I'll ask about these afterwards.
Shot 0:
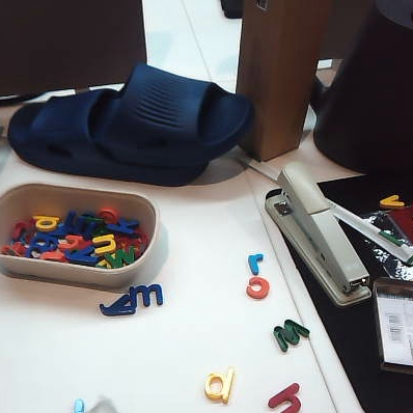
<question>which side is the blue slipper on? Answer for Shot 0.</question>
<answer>left</answer>
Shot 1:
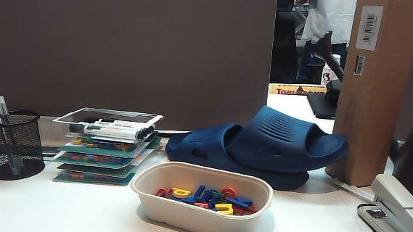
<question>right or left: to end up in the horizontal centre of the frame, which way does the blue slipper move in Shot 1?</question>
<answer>left</answer>
